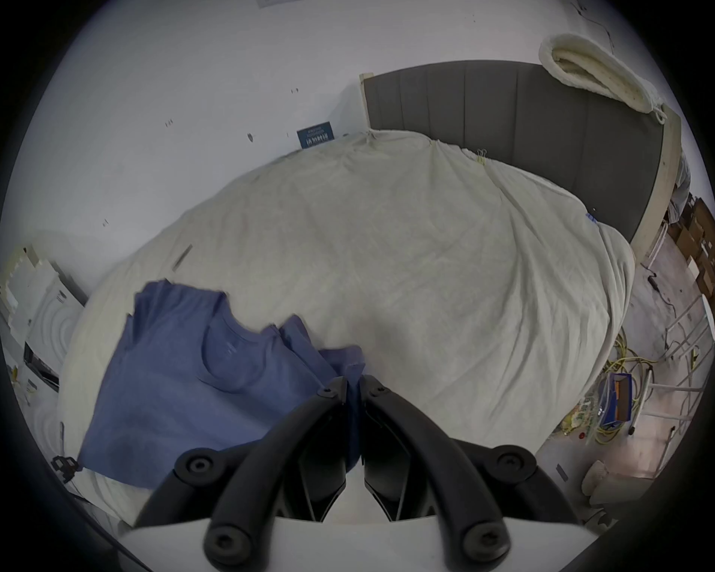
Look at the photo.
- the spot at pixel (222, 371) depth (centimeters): 22.0
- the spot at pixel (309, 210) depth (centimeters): 42.1
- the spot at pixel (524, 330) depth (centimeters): 18.5
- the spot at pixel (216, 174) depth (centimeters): 80.7
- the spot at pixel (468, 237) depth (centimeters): 28.5
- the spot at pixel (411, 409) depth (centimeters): 7.1
